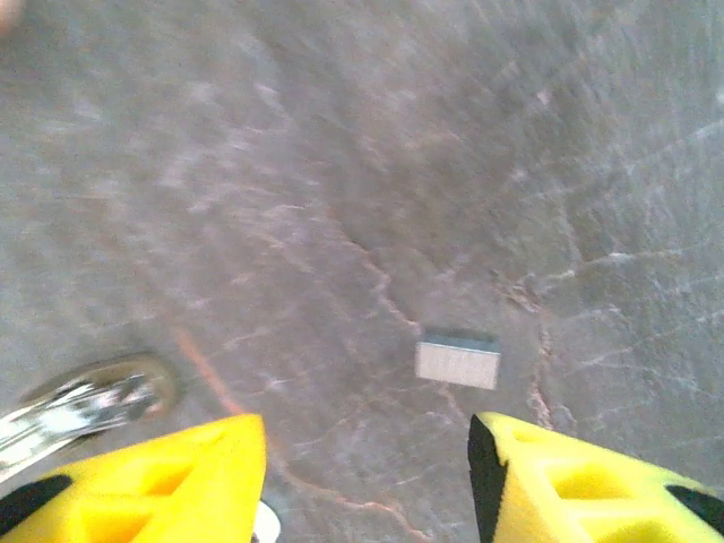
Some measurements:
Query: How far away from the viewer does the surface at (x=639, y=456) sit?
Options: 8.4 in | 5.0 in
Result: 5.0 in
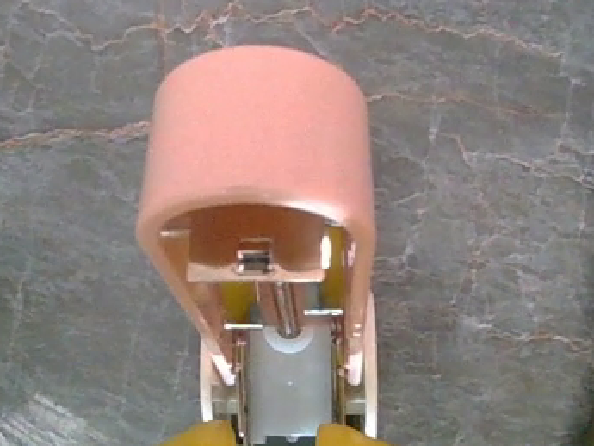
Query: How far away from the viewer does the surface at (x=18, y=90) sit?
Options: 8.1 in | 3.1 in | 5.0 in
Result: 5.0 in
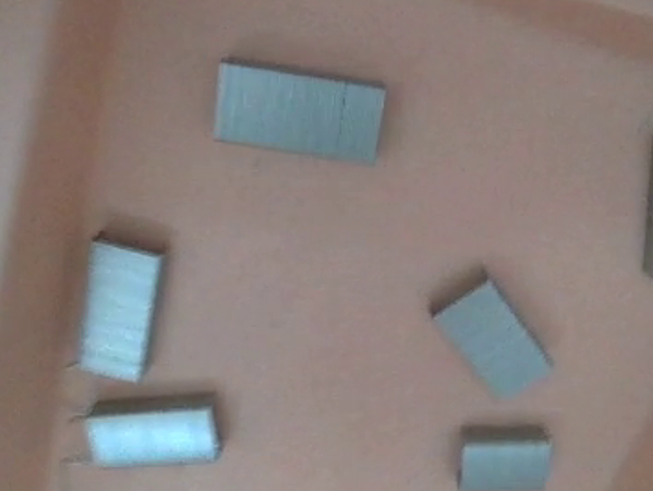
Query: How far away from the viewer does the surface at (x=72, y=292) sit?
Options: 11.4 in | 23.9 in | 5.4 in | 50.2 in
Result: 5.4 in
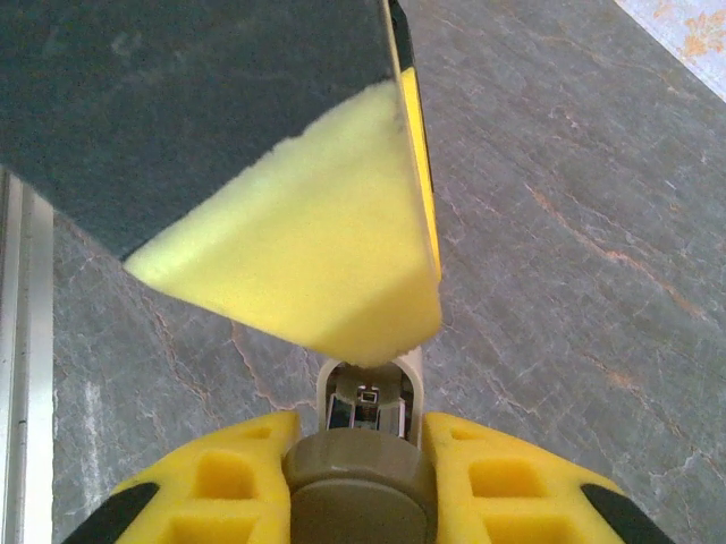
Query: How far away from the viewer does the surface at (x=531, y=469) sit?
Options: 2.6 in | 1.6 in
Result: 2.6 in
